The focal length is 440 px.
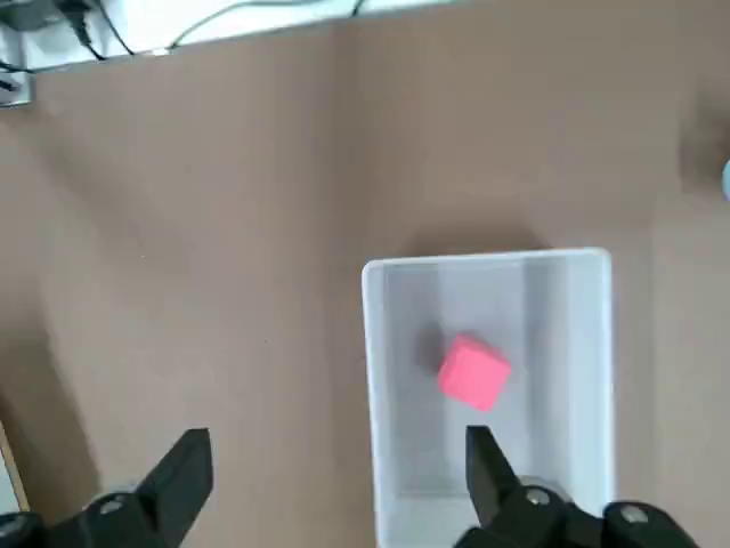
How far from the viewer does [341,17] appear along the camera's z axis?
53.5cm

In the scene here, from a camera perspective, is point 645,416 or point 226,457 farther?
point 226,457

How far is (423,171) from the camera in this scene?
21.07 inches

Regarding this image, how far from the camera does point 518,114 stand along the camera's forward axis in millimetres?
517

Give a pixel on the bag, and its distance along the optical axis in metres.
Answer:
(472, 371), 0.483 metres

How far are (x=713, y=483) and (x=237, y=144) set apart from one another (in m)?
0.707

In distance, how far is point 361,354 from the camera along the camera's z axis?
0.562m

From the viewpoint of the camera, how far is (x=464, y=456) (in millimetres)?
554

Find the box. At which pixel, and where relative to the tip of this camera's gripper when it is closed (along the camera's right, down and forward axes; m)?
(376,343), offset (0.020, 0.019, 0.328)

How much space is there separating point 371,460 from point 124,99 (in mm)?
572

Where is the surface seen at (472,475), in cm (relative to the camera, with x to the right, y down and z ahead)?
(3.1, 5.8, 12.9)

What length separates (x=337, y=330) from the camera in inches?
22.17

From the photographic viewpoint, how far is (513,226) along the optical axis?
526 mm

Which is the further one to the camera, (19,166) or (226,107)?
(19,166)

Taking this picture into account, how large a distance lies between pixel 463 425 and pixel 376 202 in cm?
29.8

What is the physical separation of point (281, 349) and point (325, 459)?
0.155 m

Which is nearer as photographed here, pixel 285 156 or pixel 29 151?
pixel 285 156

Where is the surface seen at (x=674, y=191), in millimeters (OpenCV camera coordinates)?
(353, -97, 501)

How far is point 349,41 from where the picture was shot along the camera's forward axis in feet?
1.758
